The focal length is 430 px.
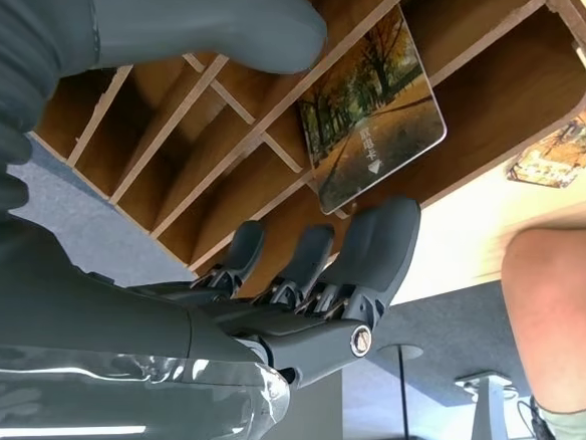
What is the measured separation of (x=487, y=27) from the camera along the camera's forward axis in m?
0.110

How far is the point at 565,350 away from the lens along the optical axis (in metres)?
0.330

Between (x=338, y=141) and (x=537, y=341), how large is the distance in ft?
1.001

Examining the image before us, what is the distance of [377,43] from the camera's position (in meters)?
0.137

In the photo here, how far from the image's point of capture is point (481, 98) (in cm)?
13.5

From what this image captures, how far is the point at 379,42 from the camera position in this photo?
13.6 centimetres

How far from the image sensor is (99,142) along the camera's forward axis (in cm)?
19.1

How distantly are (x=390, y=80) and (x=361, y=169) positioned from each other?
0.028 meters

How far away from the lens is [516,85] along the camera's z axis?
0.411 ft

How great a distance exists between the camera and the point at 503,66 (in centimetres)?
13.3

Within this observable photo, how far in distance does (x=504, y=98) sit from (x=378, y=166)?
0.045 m

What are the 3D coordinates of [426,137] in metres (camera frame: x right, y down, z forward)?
(0.037, -0.023, 0.116)

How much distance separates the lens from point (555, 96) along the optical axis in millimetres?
113

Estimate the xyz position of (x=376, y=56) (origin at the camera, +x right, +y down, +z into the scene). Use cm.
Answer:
(2.7, -5.2, 13.6)

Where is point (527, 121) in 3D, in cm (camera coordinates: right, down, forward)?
(6.7, -2.8, 11.7)
